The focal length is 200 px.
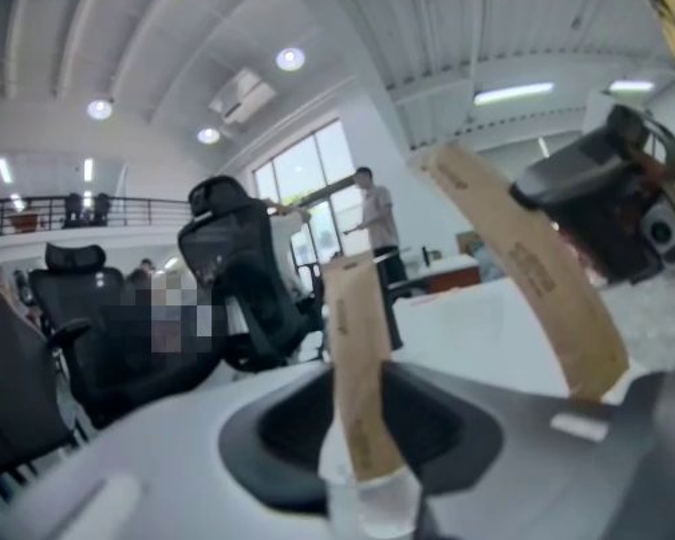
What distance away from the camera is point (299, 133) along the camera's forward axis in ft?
14.913

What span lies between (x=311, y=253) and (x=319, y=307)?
13.853 ft

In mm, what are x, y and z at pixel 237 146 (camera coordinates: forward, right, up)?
(4913, -2884, 3430)

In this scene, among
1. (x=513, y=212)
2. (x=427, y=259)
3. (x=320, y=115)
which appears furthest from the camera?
(x=320, y=115)

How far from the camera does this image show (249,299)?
2.693ft

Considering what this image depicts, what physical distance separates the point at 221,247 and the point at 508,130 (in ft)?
16.027

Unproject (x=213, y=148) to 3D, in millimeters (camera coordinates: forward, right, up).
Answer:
(5079, -3809, 3604)

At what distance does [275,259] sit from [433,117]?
10.845 ft

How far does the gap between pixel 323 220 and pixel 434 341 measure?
4.743 meters

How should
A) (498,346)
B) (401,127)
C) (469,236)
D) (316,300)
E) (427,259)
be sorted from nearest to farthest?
(498,346), (316,300), (427,259), (401,127), (469,236)

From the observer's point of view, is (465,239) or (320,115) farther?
(320,115)

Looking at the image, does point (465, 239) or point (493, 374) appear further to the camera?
point (465, 239)

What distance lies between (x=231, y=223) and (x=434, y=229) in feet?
12.292

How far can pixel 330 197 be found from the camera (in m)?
4.676

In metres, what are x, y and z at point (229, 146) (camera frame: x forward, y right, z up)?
(5.065, -3.243, 3.568)

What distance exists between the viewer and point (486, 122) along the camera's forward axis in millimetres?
2615

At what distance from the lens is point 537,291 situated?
0.077 m

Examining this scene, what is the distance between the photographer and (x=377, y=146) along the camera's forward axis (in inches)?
149.26

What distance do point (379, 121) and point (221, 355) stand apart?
4765 millimetres

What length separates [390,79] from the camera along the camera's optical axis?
166.0cm

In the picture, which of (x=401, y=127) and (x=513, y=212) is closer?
(x=513, y=212)

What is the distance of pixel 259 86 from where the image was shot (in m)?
3.346

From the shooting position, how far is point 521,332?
25.0 cm
